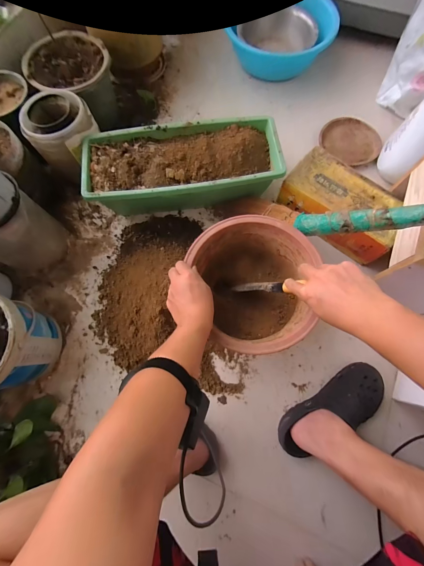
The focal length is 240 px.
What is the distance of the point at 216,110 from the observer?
32.30 inches

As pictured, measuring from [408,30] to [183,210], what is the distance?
0.820 metres

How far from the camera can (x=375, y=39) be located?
0.792 metres

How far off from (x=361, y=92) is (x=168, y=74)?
660 mm

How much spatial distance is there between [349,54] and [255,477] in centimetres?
127.7

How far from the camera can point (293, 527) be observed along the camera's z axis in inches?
20.46

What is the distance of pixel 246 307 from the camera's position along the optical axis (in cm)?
58.7

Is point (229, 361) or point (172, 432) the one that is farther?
point (229, 361)

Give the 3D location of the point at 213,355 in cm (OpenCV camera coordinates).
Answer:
(0.4, 18.2, 61.1)

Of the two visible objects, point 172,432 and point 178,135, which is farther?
point 178,135

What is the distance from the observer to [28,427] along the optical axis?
19.57 inches

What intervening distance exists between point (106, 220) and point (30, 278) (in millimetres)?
256

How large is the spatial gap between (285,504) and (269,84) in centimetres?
120.9

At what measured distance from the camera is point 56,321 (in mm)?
629

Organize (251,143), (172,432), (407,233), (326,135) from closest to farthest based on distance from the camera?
(172,432) < (407,233) < (251,143) < (326,135)

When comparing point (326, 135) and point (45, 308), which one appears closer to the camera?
point (45, 308)

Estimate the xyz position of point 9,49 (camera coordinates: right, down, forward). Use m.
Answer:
(-0.561, -0.648, 0.678)

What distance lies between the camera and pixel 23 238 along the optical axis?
0.591 meters

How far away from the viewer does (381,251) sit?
0.580m

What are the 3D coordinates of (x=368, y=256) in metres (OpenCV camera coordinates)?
(0.400, -0.068, 0.623)

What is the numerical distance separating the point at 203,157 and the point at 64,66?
18.82 inches

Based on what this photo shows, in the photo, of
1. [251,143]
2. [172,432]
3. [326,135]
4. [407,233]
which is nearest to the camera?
[172,432]

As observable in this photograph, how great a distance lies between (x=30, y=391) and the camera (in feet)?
1.935
